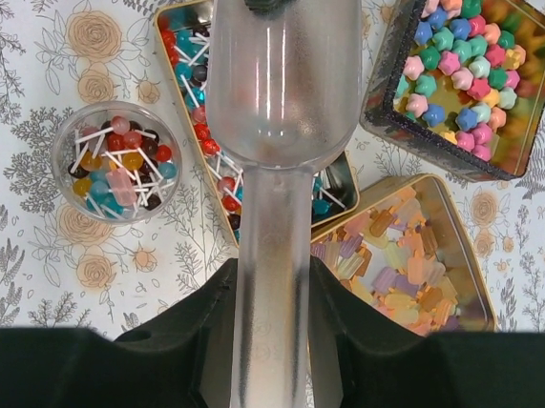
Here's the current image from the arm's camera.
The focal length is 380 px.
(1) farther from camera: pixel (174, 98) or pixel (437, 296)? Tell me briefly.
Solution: Pixel (437, 296), I'd say.
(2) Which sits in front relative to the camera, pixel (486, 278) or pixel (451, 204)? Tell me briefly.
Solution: Pixel (451, 204), by the look of it.
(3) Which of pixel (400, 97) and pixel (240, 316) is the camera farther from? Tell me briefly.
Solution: Pixel (400, 97), by depth.
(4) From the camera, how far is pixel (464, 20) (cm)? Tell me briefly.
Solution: About 38.9 centimeters.
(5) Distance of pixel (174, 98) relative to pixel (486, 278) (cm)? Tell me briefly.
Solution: Looks like 39.0 centimeters.
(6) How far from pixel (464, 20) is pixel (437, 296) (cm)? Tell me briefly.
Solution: About 29.0 centimeters apart.
